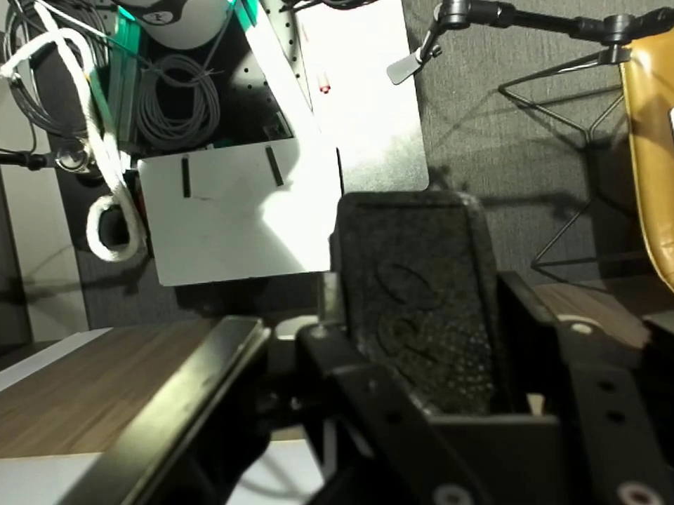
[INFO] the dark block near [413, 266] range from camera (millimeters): 161
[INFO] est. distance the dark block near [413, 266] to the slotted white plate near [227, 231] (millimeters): 644
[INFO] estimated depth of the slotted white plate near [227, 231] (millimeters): 775
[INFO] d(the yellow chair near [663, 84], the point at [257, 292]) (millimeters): 1230
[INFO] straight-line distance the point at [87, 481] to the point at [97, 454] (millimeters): 899
